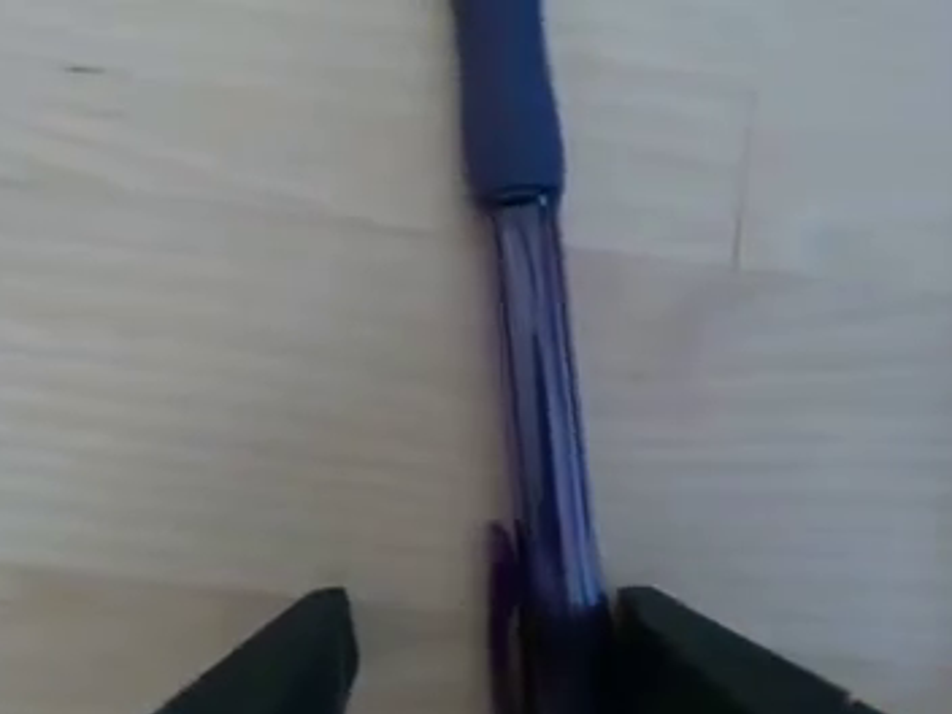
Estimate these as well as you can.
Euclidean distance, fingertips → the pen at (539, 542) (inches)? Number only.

0.7

